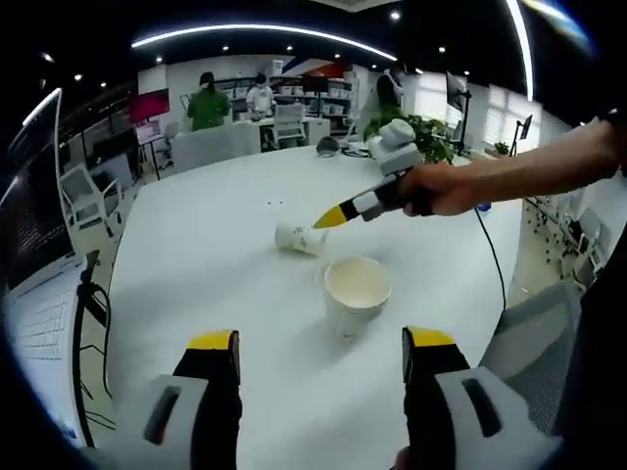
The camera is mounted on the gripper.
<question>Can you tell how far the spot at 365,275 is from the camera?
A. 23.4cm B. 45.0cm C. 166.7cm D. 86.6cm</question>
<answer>A.</answer>
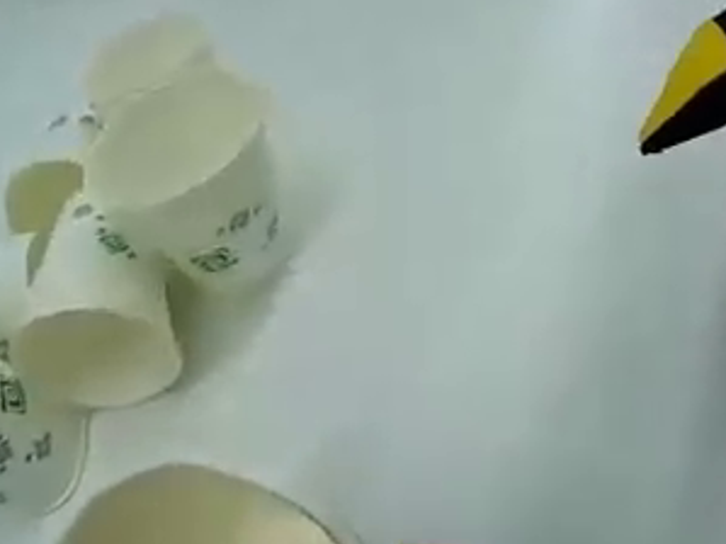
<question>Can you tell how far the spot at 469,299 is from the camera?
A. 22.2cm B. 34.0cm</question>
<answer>A.</answer>
